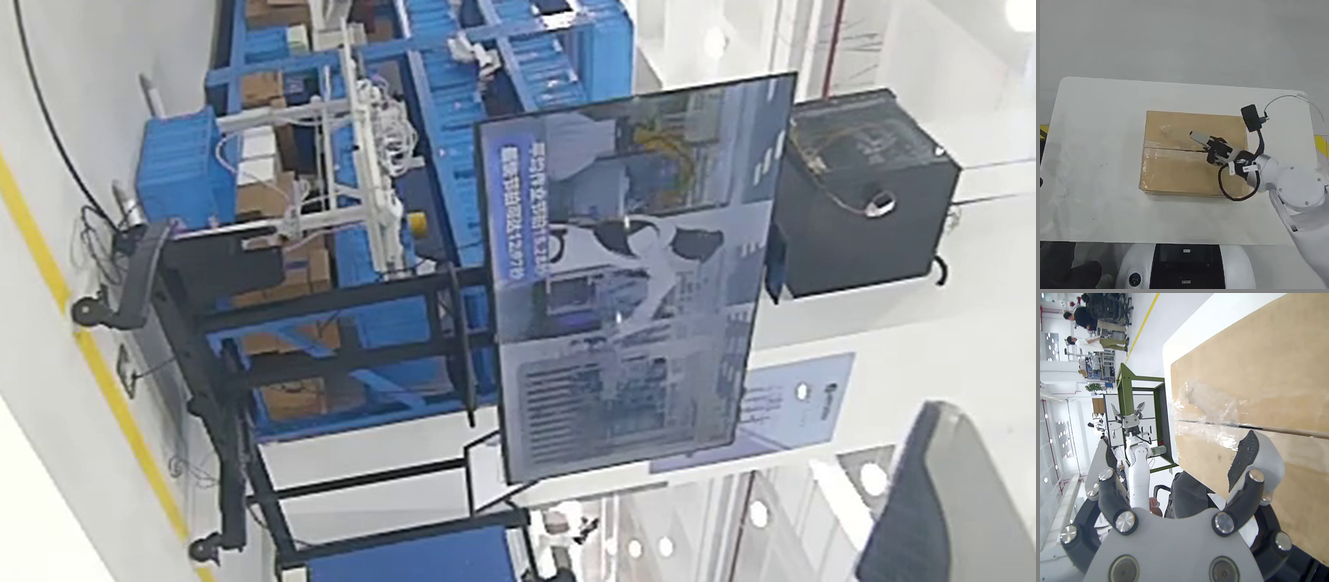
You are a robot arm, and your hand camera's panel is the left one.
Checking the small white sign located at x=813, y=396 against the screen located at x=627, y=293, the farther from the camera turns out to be the small white sign.
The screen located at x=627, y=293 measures 859 mm across.
